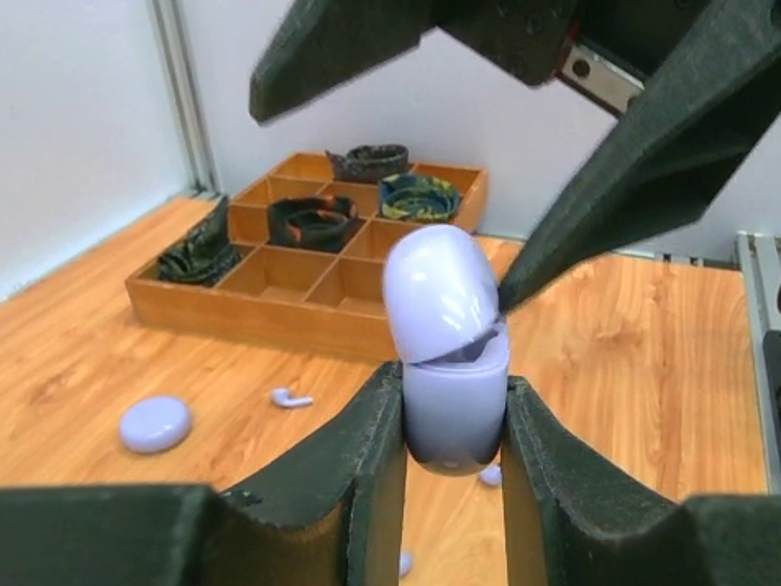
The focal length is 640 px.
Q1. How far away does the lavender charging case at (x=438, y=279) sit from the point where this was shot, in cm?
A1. 12.0

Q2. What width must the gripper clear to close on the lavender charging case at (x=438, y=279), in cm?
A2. 2.1

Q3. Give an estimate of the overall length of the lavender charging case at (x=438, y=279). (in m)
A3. 0.048

